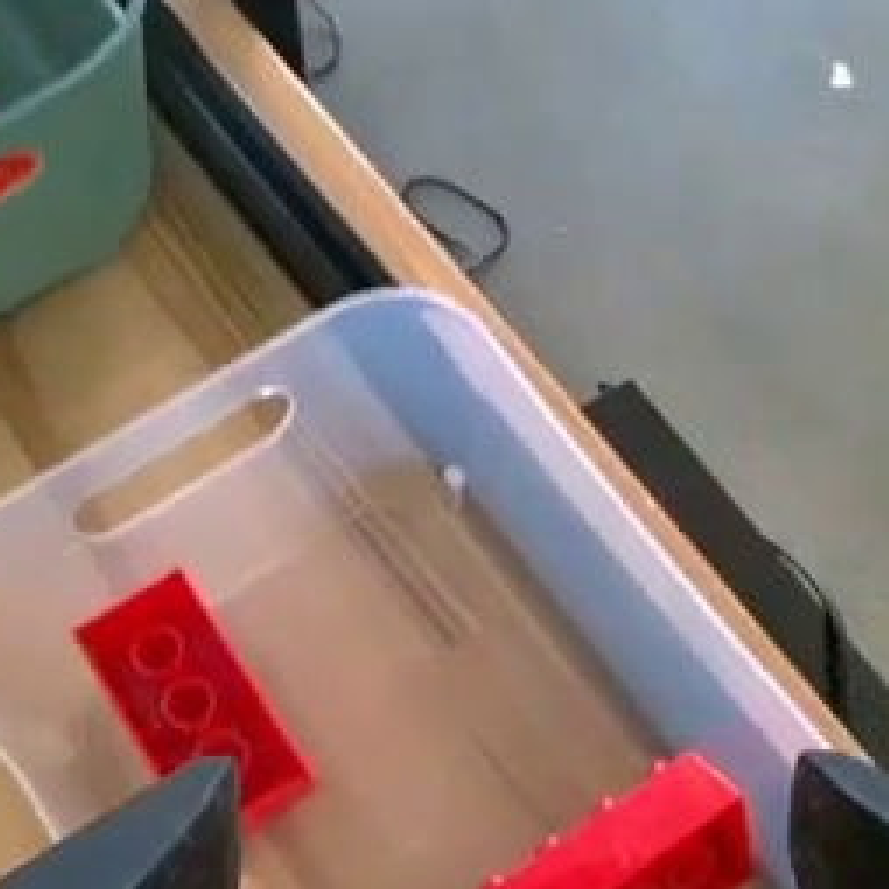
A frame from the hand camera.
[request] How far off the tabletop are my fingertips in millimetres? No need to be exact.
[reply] 181 mm
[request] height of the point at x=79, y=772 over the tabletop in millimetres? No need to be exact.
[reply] 0 mm
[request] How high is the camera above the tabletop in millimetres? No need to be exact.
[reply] 290 mm
